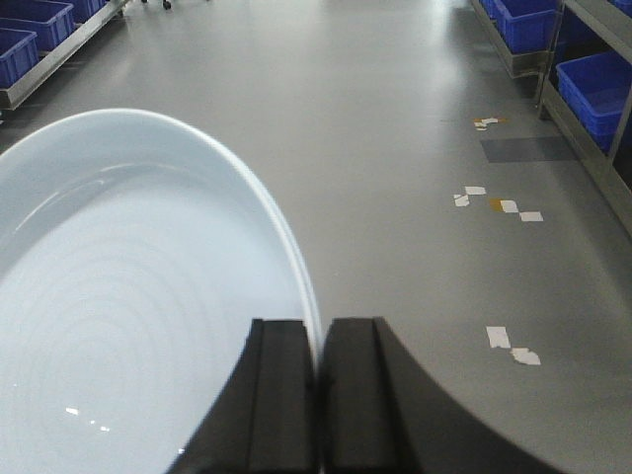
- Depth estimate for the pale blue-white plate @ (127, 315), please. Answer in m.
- It's about 0.19 metres away.
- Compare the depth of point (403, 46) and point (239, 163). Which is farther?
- Point (403, 46) is farther.
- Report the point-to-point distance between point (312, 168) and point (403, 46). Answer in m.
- They're about 1.40 metres apart.
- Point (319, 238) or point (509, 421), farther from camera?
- Point (319, 238) lies farther out.
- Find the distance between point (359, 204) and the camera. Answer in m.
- Somewhere near 1.80 metres.
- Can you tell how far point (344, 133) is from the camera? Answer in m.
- The depth is 2.21 metres.
